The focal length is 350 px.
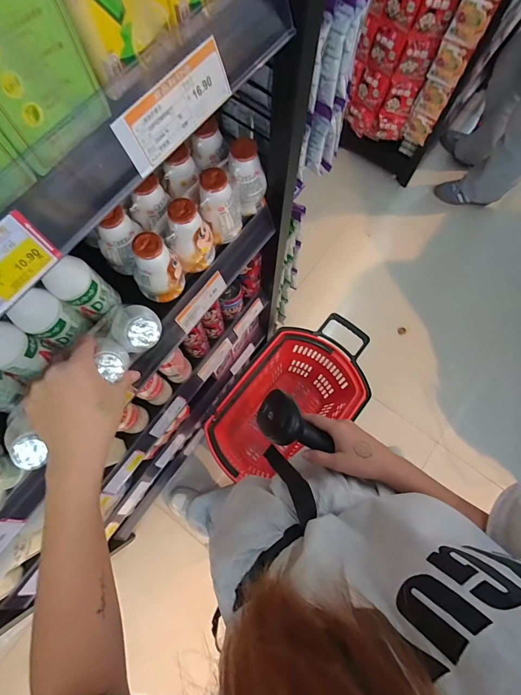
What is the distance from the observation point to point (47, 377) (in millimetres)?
294

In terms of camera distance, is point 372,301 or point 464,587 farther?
point 372,301

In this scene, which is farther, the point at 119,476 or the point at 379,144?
the point at 379,144

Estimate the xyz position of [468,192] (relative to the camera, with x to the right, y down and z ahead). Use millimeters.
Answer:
(962, -716, 1620)

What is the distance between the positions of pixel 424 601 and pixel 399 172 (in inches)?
72.03

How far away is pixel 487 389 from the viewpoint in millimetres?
1548

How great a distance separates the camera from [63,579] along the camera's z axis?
0.879 feet

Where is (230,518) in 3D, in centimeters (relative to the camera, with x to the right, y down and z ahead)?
(-4.0, 23.0, 47.1)

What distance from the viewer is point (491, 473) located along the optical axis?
124.7 cm

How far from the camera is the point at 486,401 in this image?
1.54m

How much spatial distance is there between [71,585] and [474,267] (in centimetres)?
188.9

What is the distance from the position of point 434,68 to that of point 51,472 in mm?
1544

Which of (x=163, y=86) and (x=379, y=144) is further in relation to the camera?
(x=379, y=144)

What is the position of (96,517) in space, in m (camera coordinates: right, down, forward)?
(-0.135, 0.139, 0.287)

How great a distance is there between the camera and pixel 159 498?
4.070ft

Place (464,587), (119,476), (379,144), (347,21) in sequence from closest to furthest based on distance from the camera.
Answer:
1. (464,587)
2. (347,21)
3. (119,476)
4. (379,144)

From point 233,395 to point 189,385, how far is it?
29.7 cm

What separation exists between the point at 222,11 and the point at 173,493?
126.6 centimetres

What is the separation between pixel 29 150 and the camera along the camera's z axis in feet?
0.65

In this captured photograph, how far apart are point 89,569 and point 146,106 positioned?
0.34 m

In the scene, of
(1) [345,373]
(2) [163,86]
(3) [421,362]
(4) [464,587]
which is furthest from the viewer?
(3) [421,362]

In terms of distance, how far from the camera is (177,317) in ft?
1.58

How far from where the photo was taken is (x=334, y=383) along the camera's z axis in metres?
1.17
